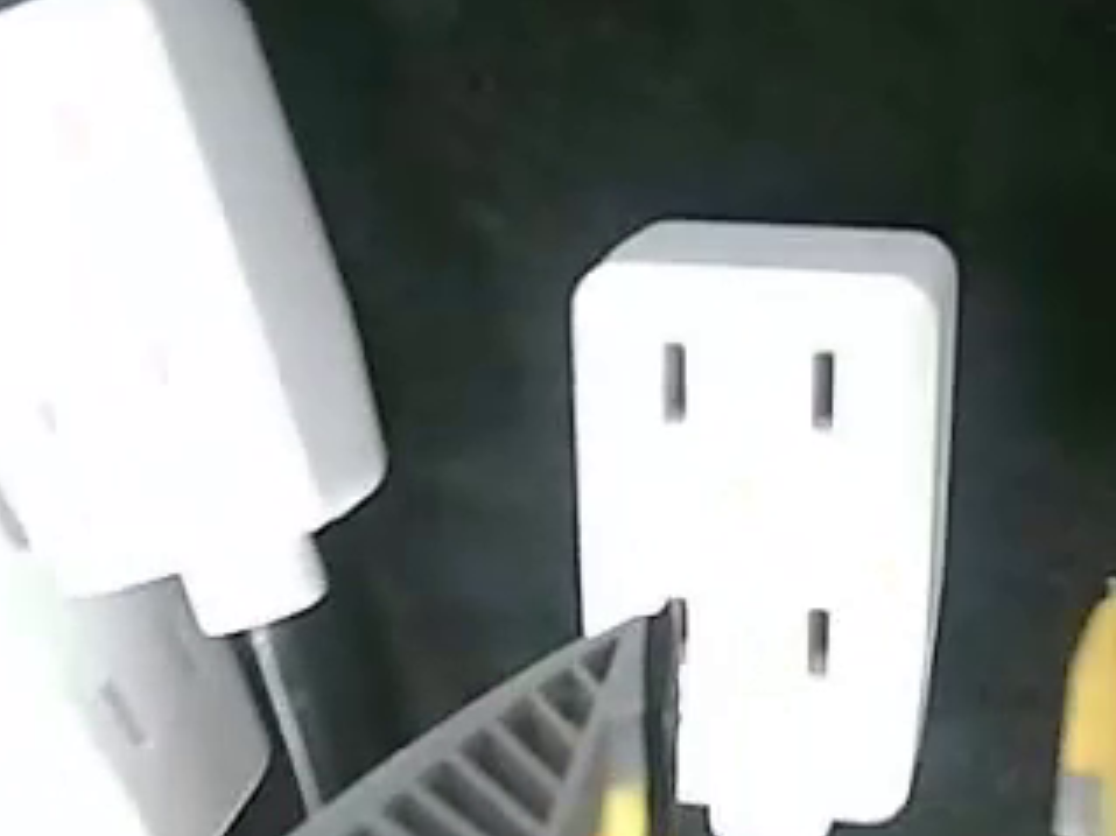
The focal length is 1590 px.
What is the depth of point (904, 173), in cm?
14.1
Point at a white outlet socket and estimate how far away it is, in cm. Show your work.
Pixel: (764, 369)
Edge pixels: (582, 536), (942, 536)
Span in the image = 942 − 582 = 360 px
Real span ≈ 2.9 cm
Distance from the camera = focal length × real span ÷ span in the image = 1590 × 2.9 ÷ 360 = 12.8 cm
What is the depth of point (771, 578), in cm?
12.9
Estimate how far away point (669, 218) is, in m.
0.146
